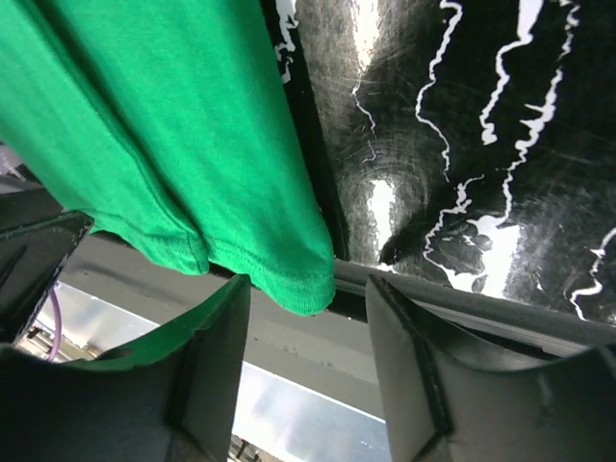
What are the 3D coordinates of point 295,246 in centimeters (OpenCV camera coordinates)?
(-0.7, 0.5, 14.9)

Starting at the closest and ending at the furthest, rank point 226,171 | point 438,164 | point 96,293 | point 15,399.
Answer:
point 15,399 < point 438,164 < point 226,171 < point 96,293

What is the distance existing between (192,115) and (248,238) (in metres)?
0.05

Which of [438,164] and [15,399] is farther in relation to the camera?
[438,164]

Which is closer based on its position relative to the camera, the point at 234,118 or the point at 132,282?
the point at 234,118

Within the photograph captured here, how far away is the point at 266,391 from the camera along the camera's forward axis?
360 millimetres

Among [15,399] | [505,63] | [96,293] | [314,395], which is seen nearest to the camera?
[15,399]

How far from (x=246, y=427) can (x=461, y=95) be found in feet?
1.90

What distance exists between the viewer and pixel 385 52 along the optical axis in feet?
0.30

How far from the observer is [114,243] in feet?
0.89

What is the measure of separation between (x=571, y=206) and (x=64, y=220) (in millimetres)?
240

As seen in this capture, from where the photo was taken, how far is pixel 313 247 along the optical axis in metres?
0.15

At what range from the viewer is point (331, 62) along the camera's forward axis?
100 millimetres

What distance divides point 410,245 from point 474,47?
70 millimetres

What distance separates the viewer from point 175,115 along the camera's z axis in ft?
0.44

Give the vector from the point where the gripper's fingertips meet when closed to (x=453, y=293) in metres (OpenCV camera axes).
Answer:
(0.058, 0.004, 0.001)

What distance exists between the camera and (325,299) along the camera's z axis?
160 millimetres

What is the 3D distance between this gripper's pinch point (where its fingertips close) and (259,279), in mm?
31

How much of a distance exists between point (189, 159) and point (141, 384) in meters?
0.11

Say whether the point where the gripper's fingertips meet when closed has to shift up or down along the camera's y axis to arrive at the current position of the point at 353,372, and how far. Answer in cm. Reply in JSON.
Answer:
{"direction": "down", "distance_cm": 6.5}

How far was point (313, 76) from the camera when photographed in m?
0.10

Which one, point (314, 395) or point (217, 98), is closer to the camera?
point (217, 98)

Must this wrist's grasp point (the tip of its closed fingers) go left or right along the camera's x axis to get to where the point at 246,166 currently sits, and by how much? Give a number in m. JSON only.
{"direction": "left", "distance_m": 0.021}

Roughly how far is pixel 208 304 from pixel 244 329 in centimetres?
2.9

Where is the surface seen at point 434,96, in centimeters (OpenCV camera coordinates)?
(3.1, -3.5, 9.4)

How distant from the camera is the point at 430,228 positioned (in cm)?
12.5

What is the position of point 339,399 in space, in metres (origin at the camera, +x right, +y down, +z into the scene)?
(0.020, 0.122, 0.279)
